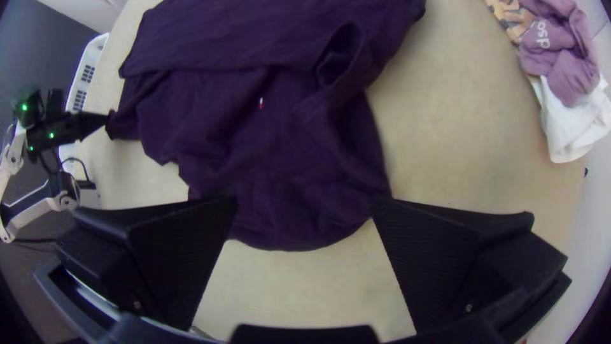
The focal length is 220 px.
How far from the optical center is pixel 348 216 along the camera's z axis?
183 millimetres

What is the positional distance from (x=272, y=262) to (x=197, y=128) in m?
0.173

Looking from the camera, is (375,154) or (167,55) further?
(167,55)

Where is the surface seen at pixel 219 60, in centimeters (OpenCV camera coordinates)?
(-10.9, -10.7, 24.4)

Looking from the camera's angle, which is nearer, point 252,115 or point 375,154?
point 375,154

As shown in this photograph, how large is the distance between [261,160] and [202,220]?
0.478 feet

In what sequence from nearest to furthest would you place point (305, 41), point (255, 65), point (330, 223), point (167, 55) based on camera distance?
point (330, 223), point (305, 41), point (255, 65), point (167, 55)

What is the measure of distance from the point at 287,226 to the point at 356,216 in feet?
0.200

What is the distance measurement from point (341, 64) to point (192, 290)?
0.633ft

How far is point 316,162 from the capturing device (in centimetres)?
20.7

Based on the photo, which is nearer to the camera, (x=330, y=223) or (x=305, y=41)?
(x=330, y=223)

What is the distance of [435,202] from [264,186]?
0.171m

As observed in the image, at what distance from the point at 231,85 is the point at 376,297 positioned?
288 millimetres

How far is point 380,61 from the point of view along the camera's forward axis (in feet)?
0.604

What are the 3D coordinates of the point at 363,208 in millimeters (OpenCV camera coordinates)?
(50, 55, 182)

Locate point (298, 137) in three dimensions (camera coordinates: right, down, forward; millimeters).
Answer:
(-7, -9, 215)

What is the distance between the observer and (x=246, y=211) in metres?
0.205

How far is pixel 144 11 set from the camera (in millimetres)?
364

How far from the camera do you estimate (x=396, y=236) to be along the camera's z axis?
81mm

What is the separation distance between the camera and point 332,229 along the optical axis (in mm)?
183

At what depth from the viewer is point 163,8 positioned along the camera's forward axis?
309mm

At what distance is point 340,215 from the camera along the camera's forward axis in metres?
0.185

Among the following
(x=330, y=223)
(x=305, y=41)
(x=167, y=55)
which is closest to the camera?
(x=330, y=223)
